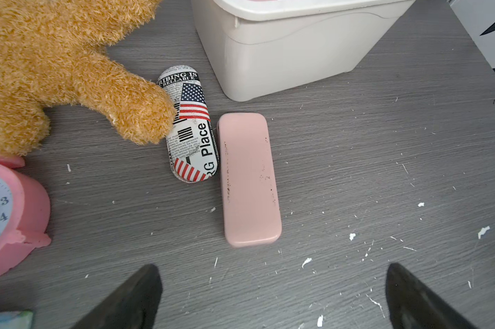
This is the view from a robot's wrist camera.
Input: How much do the fingers need to go left or right to get in line with the pink alarm clock at <0, 203>?
Output: 25.2 cm to the left
Input: Sideways and up-down adjustment to point the claw at the teddy bear at <16, 47>?
Output: 25.6 cm to the left; 6.6 cm up
Input: Tell me whether the jaws would still fall short of the teddy bear at <16, 47> once pushed 12 cm along their axis.
Output: yes
